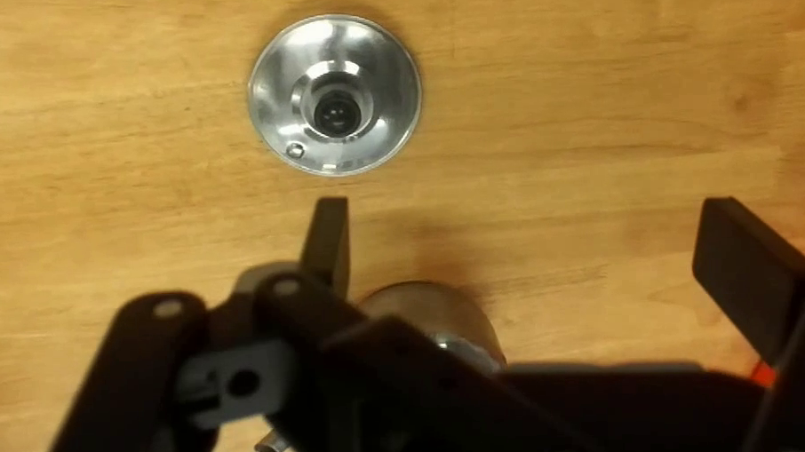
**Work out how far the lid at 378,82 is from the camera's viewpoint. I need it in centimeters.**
It's 34.9 centimeters away.

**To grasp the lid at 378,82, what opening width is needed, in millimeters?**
94 millimeters or so.

